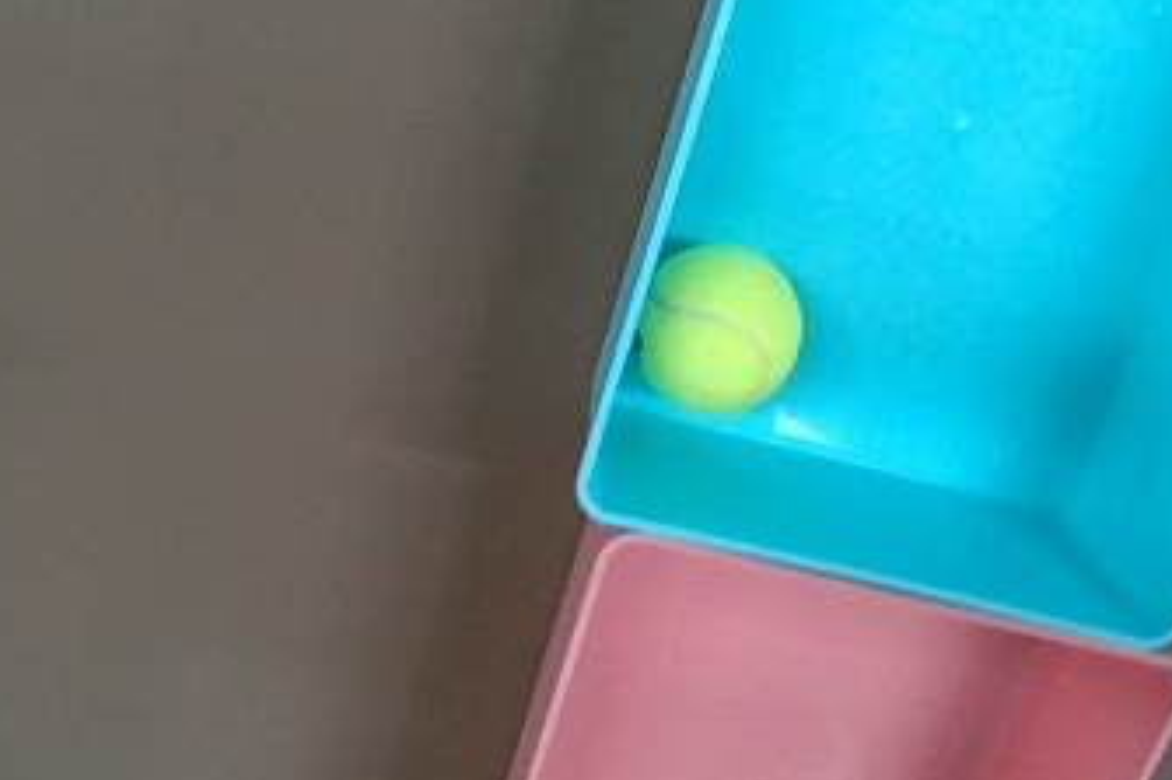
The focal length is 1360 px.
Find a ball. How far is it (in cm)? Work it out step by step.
Location: (718, 334)
Opposite edges: (638, 328), (802, 328)
Span in the image = 802 - 638 = 164 px
True span ≈ 6.3 cm
Depth = focal length * true span / span in the image = 1360 * 6.3 / 164 = 52.2 cm
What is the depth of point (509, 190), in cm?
54.6
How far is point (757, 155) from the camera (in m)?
0.547
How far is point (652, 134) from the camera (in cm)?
54.0
